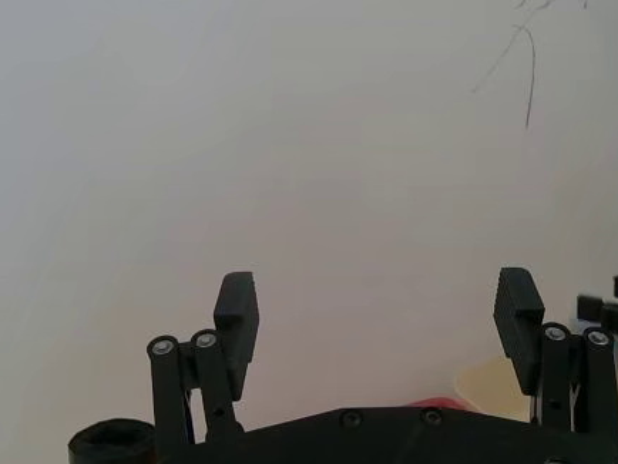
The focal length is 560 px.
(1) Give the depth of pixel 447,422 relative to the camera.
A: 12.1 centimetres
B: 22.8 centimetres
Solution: A
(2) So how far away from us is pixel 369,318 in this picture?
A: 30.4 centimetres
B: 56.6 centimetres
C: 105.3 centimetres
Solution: B
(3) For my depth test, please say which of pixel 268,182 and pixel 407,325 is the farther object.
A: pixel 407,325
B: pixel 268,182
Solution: A
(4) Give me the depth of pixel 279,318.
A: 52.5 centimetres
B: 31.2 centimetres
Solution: A
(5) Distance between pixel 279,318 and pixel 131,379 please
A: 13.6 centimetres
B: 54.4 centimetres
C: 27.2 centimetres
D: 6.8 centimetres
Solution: A
